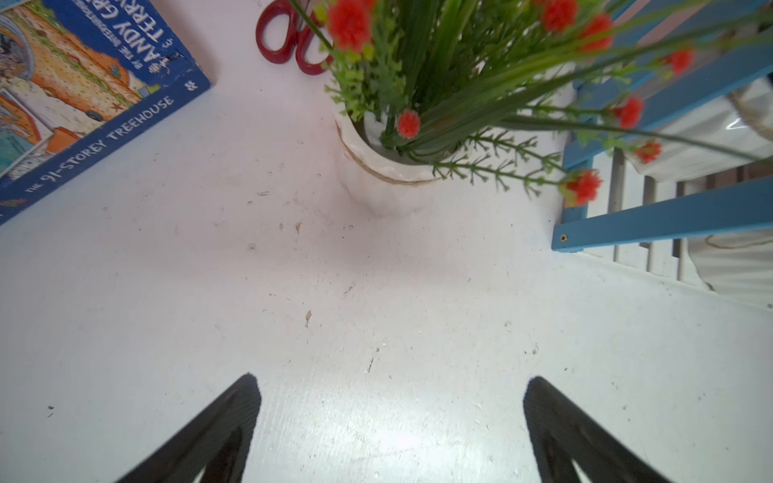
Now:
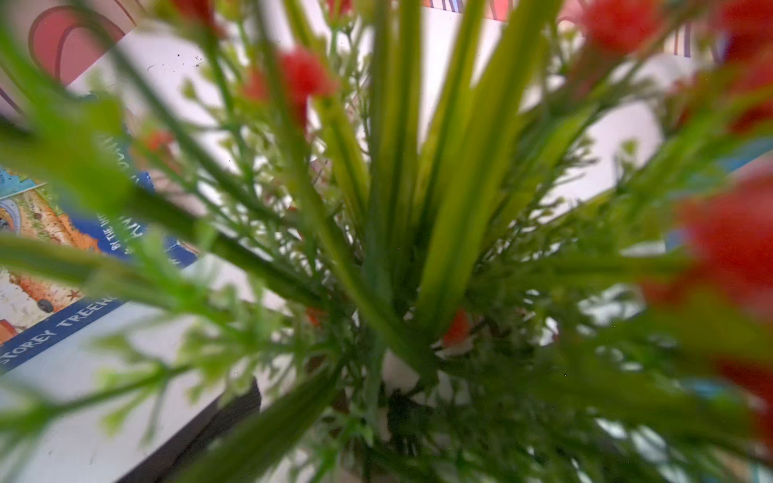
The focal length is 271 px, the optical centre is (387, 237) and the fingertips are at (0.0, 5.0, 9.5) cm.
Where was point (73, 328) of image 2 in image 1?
[118, 142]
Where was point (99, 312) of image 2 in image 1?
[139, 128]
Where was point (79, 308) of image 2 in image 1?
[124, 120]
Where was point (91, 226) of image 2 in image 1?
[104, 45]
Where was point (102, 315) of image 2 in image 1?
[143, 130]
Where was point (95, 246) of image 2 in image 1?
[117, 65]
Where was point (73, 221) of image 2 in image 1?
[83, 40]
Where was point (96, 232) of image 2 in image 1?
[112, 52]
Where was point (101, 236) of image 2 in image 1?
[119, 55]
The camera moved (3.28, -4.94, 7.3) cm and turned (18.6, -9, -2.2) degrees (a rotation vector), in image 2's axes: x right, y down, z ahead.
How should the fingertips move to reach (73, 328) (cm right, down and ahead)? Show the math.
Match in image 1: (118, 142)
Lens distortion: small
With the camera's turn undone = (118, 142) rotated by (-18.6, 9, 2.2) degrees = (205, 232)
Parallax in x = 205 - 73 = 132 px
Pixels from centre = 205 - 387 = -182 px
Depth = (focal length * move right - pixels from centre * move ahead) / parallax = (271 * 3.28 - (-182) * 7.3) / 132 = (888.88 - (-1328.6)) / 132 = 2217.48 / 132 = 16.8 cm
Right of the camera ≈ -19.6 cm
Down from the camera ≈ 5.3 cm
Offset = (right, down, depth) - fingertips = (-19.6, 5.3, 16.8) - (0.0, 5.0, 9.5) = (-19.6, 0.3, 7.3) cm
Is that point where the fingertips would close? no
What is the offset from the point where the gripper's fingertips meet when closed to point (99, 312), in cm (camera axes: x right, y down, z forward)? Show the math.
Match in image 1: (139, 128)
Lens distortion: small
With the camera's turn undone = (139, 128) rotated by (-18.6, 9, 2.2) degrees = (223, 221)
Parallax in x = 223 - 99 = 124 px
Pixels from centre = 223 - 387 = -164 px
Depth = (focal length * move right - pixels from centre * move ahead) / parallax = (271 * 3.28 - (-164) * 7.3) / 124 = (888.88 - (-1197.2)) / 124 = 2086.08 / 124 = 16.8 cm
Right of the camera ≈ -18.0 cm
Down from the camera ≈ 4.4 cm
Offset = (right, down, depth) - fingertips = (-18.0, 4.4, 16.8) - (0.0, 5.0, 9.5) = (-18.0, -0.6, 7.3) cm
Is that point where the fingertips would close? no
